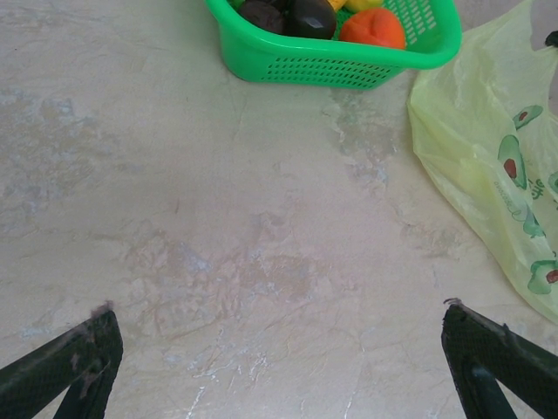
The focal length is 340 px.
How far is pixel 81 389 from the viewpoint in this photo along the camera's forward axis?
0.271 feet

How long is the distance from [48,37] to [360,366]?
41.5 centimetres

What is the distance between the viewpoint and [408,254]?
1.184 ft

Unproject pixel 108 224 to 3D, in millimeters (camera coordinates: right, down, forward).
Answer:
(-137, 14, 278)

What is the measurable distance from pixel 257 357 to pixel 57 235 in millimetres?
189

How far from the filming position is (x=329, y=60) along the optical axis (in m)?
0.312

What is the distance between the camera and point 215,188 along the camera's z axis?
0.316 meters

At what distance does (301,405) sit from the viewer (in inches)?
11.23

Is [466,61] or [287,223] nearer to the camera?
[287,223]

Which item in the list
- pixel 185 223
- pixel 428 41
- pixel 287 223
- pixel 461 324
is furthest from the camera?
pixel 428 41

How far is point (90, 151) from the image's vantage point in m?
0.290

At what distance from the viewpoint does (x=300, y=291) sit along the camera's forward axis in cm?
31.3

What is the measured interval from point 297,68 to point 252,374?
10.98 inches

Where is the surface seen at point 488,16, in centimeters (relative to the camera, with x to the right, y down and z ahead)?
(34.0, -30.5, 53.6)

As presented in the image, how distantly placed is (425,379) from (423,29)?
36.5cm

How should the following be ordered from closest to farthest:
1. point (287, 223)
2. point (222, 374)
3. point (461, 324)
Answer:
1. point (461, 324)
2. point (222, 374)
3. point (287, 223)

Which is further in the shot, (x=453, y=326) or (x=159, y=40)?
(x=159, y=40)

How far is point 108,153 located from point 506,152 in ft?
1.428

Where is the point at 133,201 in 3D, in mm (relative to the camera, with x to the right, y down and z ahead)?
(-121, -5, 290)

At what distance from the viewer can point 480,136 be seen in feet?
1.318

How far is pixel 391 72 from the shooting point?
348mm

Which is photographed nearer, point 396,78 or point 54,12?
point 54,12

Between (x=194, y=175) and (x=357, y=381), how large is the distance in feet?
0.784
